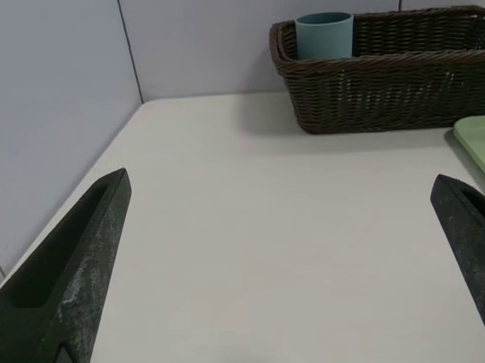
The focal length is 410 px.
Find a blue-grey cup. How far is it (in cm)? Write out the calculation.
Location: (323, 29)
Opposite edges: (297, 37), (352, 34)
Size in pixels = √((352 - 297)² + (37 - 34)²) = 55 px
True size ≈ 6.7 cm
Distance from the camera = focal length · true size / size in pixels = 410 · 6.7 / 55 = 49.9 cm
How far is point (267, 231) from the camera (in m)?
0.357
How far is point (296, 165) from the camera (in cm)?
44.7
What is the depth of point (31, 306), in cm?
7.5
